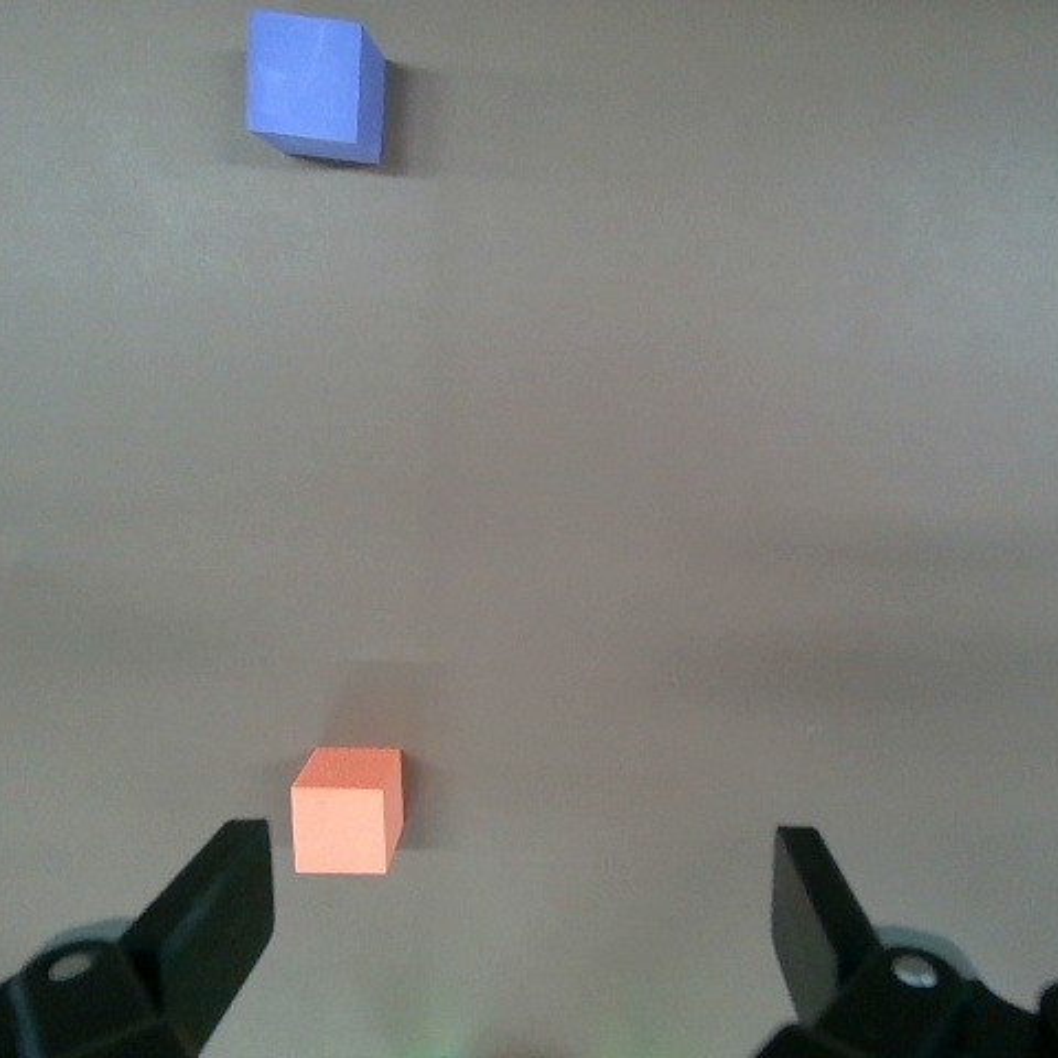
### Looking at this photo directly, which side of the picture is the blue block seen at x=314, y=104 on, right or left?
left

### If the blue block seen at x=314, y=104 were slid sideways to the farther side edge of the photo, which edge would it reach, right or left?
right

